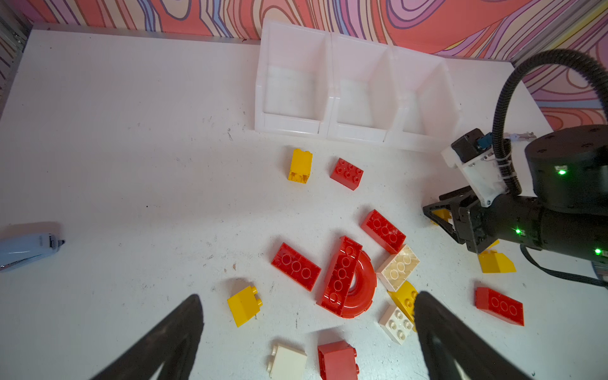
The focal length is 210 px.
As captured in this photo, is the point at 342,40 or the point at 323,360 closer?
the point at 323,360

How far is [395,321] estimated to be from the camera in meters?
0.296

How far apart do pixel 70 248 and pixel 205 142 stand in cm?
20.8

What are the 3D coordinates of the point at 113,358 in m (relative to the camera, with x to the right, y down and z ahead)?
(-0.215, 0.180, 0.238)

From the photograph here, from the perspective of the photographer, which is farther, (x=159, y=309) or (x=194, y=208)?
(x=194, y=208)

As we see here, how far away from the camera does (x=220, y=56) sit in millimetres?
418

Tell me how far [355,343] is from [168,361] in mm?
281

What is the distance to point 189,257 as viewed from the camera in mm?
287

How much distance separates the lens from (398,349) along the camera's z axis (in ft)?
0.986

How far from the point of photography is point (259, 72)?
12.75 inches

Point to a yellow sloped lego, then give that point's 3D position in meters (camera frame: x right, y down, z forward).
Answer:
(245, 304), at (-0.072, 0.134, 0.258)

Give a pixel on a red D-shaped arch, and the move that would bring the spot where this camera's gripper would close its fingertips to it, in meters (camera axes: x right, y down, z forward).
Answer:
[348, 279], offset (0.061, 0.072, 0.205)

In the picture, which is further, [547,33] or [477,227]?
[547,33]

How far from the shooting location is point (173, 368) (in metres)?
0.081

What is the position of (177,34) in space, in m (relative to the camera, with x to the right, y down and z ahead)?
(-0.261, -0.291, 0.434)

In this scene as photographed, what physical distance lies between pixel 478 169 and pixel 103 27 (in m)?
0.678

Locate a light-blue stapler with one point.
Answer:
(26, 250)

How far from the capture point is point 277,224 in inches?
12.85

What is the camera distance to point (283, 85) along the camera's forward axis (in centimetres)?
42.1

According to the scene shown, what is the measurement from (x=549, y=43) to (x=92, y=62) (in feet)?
3.521
